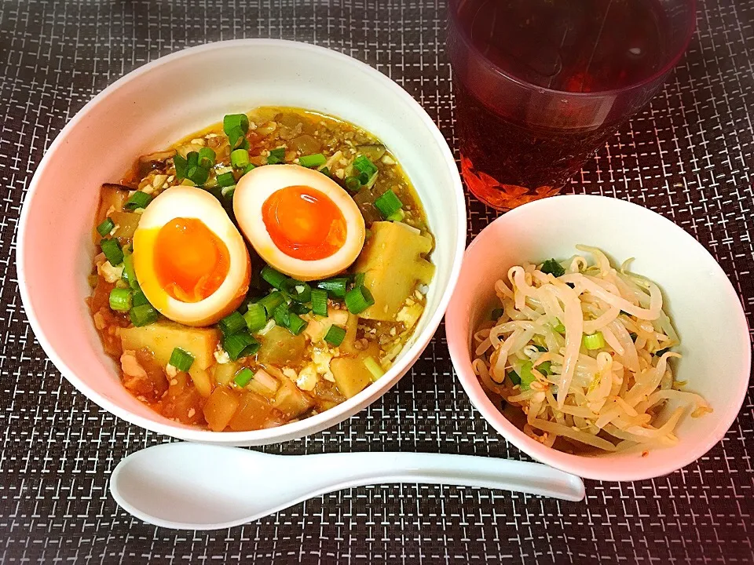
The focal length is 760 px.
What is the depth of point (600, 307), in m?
0.288
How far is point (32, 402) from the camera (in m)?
0.307
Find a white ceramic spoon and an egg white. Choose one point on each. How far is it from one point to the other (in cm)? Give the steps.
White ceramic spoon: pixel (294, 478), depth: about 29.7 cm
Egg white: pixel (260, 235), depth: about 28.3 cm
Offset across the image: about 9.5 cm
Depth offset = 29.7 - 28.3 = 1.4 cm
Straight-line distance = sqrt(offset across the image^2 + depth offset^2) = sqrt(9.5^2 + 1.4^2) = 9.6 cm
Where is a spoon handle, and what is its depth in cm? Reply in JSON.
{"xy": [441, 473], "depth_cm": 29.5}
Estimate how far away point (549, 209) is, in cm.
29.3
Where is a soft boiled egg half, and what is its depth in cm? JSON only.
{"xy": [190, 256], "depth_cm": 27.9}
